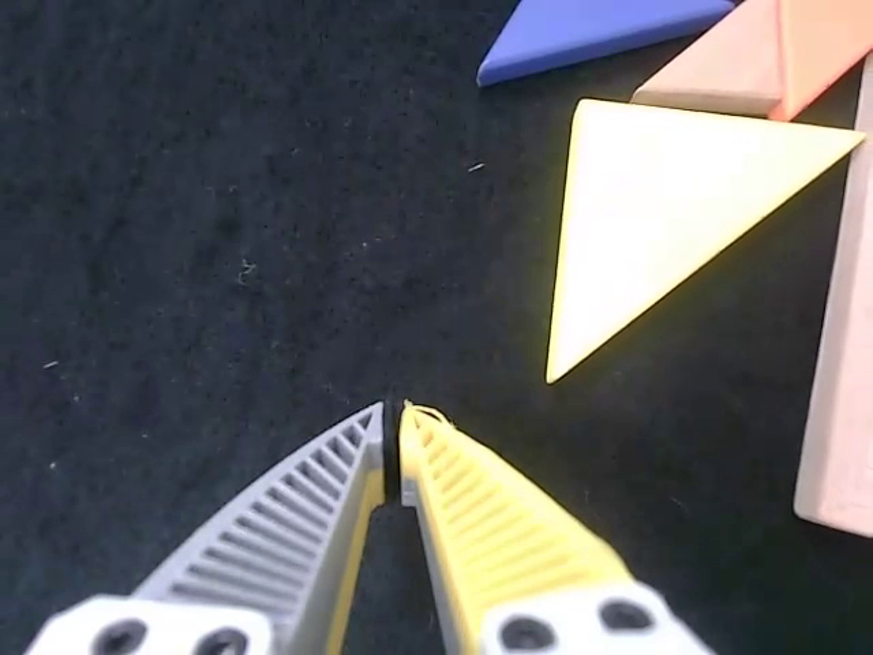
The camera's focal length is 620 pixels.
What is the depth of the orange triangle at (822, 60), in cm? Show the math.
True span ~ 1.9 cm
Endpoints: (782, 60), (860, 60)
Span in the image = 860 - 782 = 78 px
Depth = focal length * true span / span in the image = 620 * 1.9 / 78 = 15.1 cm
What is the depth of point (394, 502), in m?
0.14
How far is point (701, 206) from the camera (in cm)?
13.9
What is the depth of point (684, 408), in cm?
14.0
